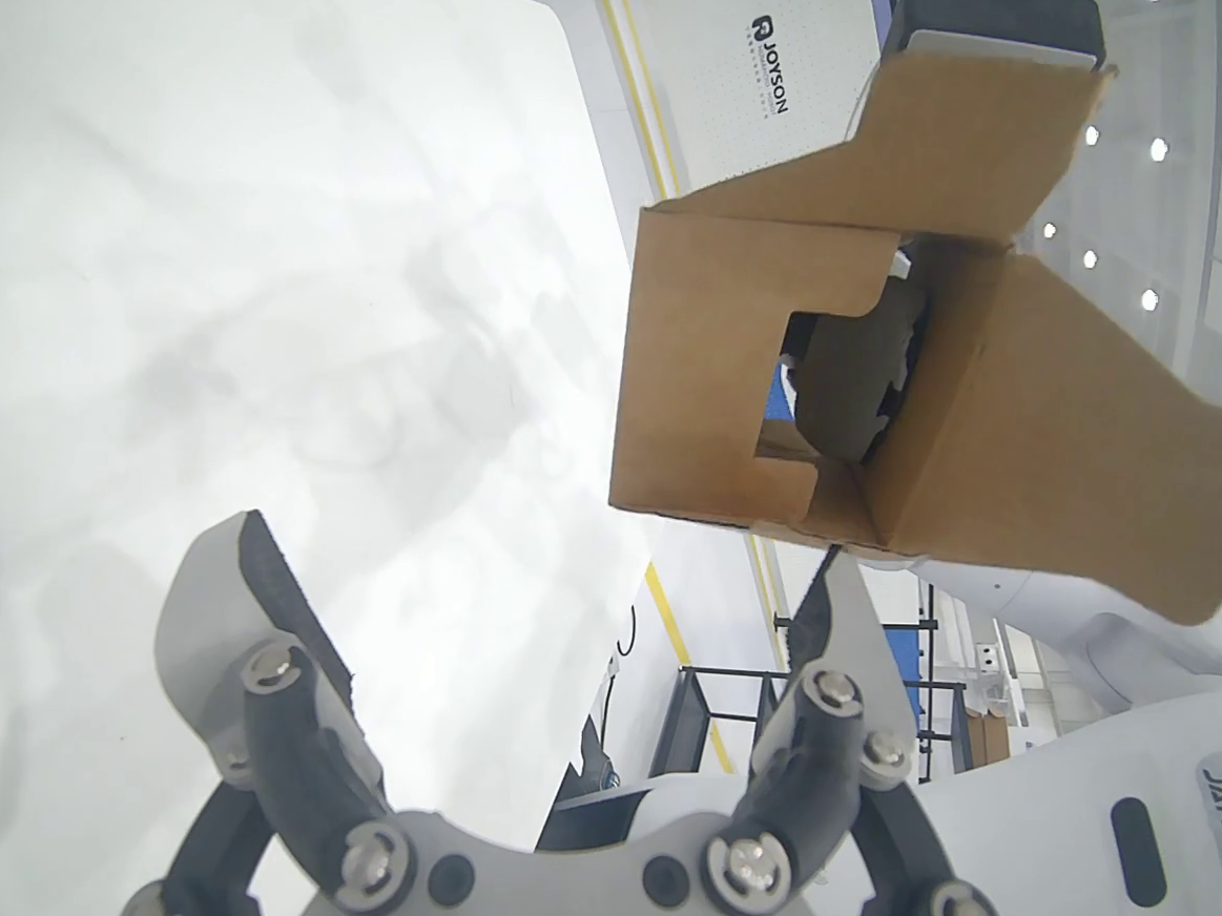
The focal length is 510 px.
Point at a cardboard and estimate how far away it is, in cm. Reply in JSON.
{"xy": [1046, 396], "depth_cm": 9.9}
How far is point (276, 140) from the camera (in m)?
0.24
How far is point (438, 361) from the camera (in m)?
0.34
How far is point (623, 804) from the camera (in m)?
0.69
